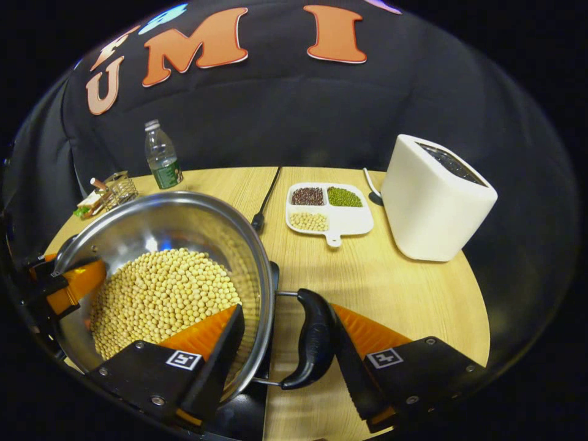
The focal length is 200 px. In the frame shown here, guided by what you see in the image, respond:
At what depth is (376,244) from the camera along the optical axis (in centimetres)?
30.3

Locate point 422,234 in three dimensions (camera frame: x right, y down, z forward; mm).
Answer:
(180, 17, 241)

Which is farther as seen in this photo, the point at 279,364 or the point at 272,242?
the point at 272,242

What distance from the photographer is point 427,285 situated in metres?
0.241

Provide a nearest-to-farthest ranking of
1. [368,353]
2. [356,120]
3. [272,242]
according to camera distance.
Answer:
[368,353]
[272,242]
[356,120]

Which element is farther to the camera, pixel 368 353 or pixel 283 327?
pixel 283 327

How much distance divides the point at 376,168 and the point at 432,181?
37.3 cm

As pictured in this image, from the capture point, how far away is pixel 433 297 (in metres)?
0.225

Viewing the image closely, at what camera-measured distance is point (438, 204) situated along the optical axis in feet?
0.674

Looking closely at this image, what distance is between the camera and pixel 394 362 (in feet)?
0.180

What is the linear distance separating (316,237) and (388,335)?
0.232m

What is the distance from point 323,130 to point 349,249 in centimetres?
38.1

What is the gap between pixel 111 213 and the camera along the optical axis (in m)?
0.190

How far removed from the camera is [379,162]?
534 mm

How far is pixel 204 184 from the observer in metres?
0.440

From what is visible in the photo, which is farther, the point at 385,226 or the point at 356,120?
the point at 356,120

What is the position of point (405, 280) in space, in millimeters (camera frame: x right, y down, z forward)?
(165, 93, 251)

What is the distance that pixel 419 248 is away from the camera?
253 millimetres

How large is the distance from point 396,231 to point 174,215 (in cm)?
32.1

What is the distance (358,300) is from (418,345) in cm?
17.3

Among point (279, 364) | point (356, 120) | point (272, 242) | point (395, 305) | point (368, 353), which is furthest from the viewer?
point (356, 120)

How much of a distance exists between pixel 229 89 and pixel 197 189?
31.9 centimetres

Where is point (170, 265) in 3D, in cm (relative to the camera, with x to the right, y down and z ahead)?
(-15.6, 6.2, 21.5)
